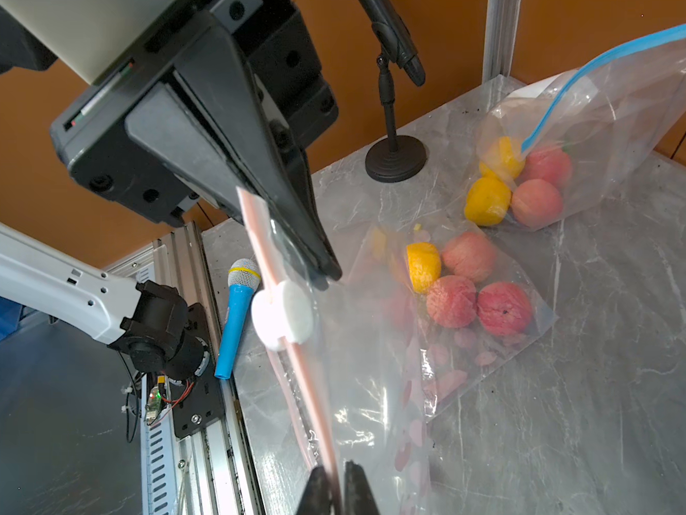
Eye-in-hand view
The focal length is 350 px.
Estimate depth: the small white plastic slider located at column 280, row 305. I'd say 86 mm.
